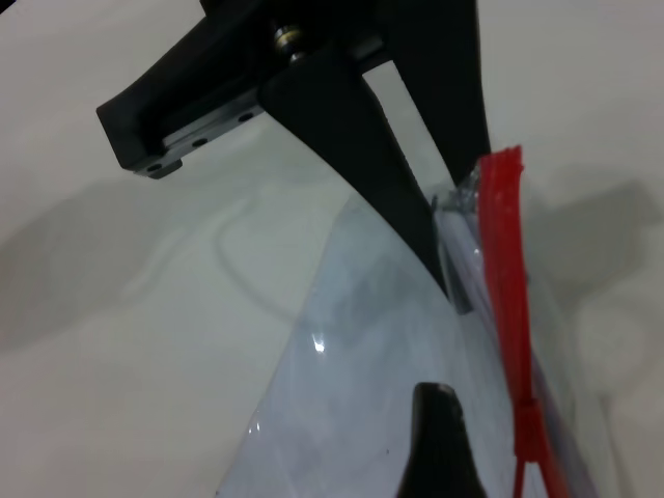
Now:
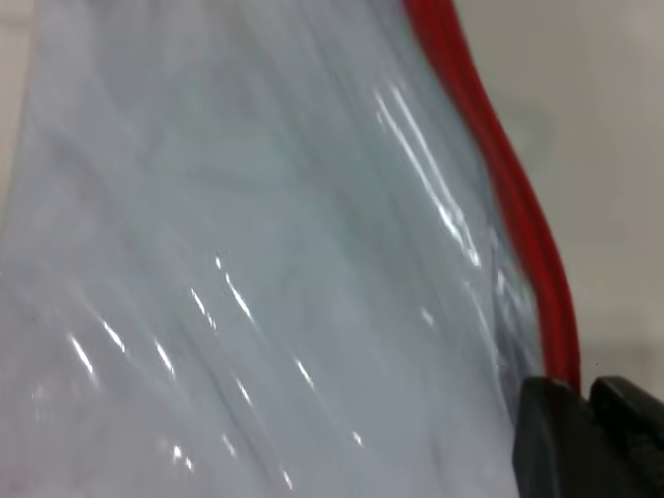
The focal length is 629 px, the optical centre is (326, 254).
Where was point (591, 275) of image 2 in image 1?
out of view
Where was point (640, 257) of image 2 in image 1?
out of view
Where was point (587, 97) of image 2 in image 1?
out of view
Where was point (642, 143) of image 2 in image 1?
out of view
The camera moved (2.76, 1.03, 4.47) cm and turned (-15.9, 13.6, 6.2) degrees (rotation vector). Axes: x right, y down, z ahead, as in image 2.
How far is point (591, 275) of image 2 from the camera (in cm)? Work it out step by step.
Same point in image 1: out of view, so can't triangulate
Depth by eye ≈ 20.5 cm
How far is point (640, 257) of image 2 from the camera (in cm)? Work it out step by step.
Same point in image 1: out of view, so can't triangulate
Depth by eye ≈ 20.3 cm
